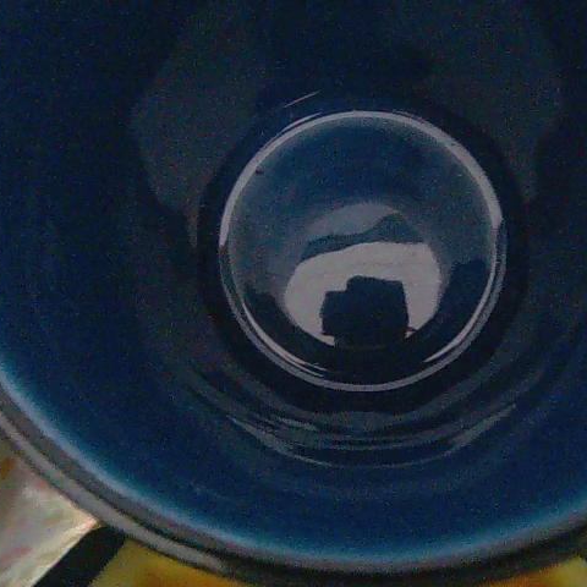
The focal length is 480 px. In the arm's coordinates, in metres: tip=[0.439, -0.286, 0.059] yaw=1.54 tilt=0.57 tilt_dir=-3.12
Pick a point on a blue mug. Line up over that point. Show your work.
Blue mug: pixel (338, 292)
Going straight down, the gripper lands at: (350, 446)
Offset right in the picture ≈ -0.003 m
Offset up in the picture ≈ 0.039 m
Picture right, in the arm's axes = (cos(yaw), sin(yaw)) = (cos(1.54), sin(1.54)) = (0.031, 1.000)
Picture up, in the arm's axes = (-sin(yaw), cos(yaw)) = (-1.000, 0.031)
Move = offset right × picture right + offset up × picture up = -0.003 × (0.031, 1.000) + 0.039 × (-1.000, 0.031) = (-0.039, -0.002) m
New position = tip + move = (0.439, -0.286) + (-0.039, -0.002) = (0.400, -0.288) m
Length of the move = √((-0.039)² + (-0.002)²) = 0.039 m
Already lined up (within 0.02 m)? 0.039 ≥ 0.02, so no
